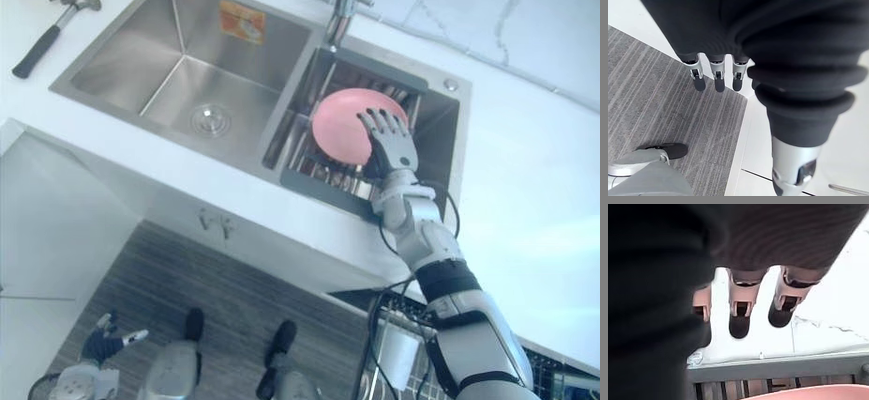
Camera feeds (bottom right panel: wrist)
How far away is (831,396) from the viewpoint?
0.218 metres

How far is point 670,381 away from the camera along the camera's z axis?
0.058m

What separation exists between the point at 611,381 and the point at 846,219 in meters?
0.072

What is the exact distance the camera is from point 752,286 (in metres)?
0.140

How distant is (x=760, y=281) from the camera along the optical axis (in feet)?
0.463

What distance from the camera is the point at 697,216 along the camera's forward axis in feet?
0.188

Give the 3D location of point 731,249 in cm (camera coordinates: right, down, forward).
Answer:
(-0.2, -1.6, 8.8)

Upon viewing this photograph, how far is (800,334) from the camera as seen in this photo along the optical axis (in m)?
0.453

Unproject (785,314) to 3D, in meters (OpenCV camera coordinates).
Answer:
(0.026, 0.007, 0.156)

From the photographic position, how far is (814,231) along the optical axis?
83mm

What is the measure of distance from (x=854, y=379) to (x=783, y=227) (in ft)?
0.929

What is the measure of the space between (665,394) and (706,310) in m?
0.075

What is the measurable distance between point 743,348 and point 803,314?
11.6 centimetres

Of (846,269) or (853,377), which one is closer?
(853,377)

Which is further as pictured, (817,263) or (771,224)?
(817,263)

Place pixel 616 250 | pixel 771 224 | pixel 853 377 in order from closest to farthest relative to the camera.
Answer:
pixel 616 250 → pixel 771 224 → pixel 853 377

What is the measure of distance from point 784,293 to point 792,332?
1.075ft

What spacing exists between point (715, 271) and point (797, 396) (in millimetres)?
205

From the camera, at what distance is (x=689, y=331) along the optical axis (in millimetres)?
60

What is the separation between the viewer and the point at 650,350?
0.052 meters

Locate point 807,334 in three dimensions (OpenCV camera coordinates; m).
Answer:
(0.110, 0.055, 0.449)

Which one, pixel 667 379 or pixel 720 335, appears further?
pixel 720 335

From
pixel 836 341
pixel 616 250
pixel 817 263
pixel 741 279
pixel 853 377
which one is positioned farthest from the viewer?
pixel 836 341
